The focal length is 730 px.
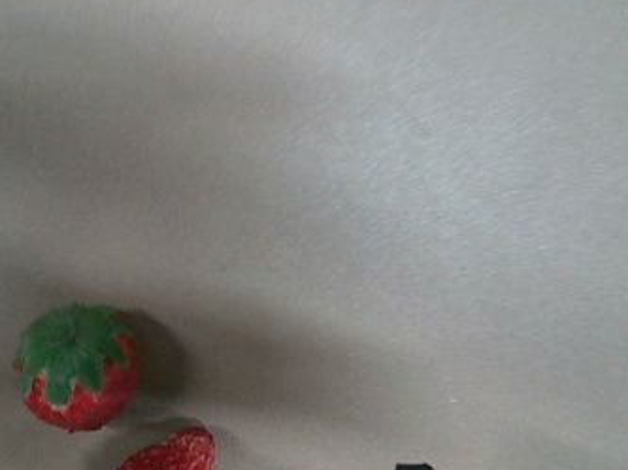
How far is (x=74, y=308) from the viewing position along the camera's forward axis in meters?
0.185

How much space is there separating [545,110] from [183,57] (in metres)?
0.098

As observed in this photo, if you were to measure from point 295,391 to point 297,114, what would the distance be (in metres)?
0.078

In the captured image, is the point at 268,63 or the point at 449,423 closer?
the point at 268,63

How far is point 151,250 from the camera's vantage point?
19.8 cm

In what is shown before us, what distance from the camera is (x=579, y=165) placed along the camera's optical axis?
8.12 inches

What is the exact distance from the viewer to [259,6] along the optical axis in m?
0.191

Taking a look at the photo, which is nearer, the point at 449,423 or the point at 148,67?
the point at 148,67

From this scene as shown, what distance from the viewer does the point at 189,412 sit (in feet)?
0.676

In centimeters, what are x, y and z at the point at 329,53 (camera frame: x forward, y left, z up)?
(19.5, -0.4, 4.8)

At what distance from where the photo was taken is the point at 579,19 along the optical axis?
200 millimetres

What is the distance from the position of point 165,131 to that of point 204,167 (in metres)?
0.014

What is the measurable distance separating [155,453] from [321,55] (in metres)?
0.115

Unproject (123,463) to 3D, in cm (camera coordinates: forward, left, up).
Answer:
(19.3, 5.1, -6.1)

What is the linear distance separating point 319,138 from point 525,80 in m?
0.057

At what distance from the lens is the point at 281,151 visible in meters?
0.197

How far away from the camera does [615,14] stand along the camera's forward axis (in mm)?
201

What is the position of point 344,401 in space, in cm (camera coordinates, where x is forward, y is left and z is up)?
(21.0, -0.8, -4.7)

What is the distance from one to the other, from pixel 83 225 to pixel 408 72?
0.097 m

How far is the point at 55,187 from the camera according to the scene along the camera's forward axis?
0.631ft
